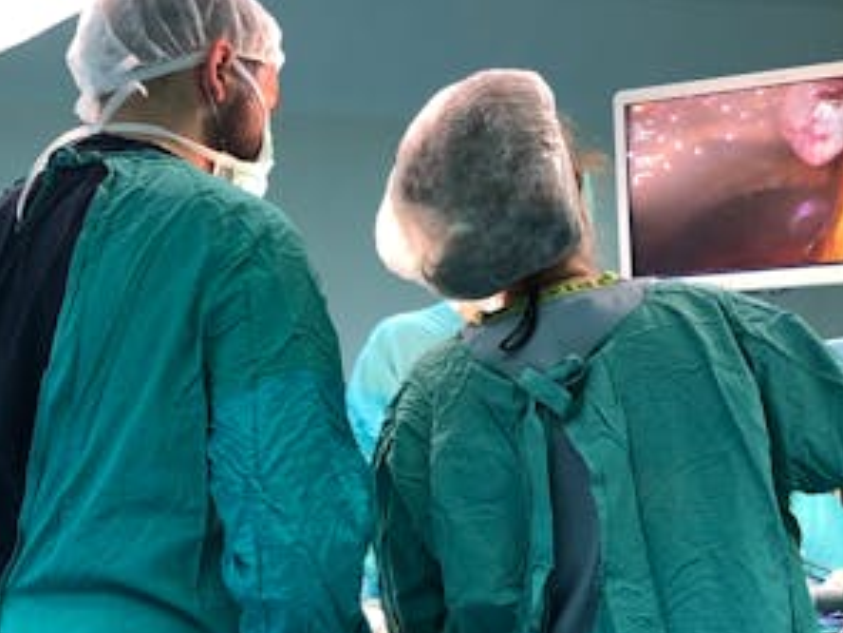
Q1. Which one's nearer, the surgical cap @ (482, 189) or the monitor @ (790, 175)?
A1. The surgical cap.

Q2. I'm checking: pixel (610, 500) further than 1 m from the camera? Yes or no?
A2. Yes.

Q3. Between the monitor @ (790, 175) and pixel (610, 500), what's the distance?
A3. Around 1.8 m.

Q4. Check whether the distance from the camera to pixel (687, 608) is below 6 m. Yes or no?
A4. Yes.

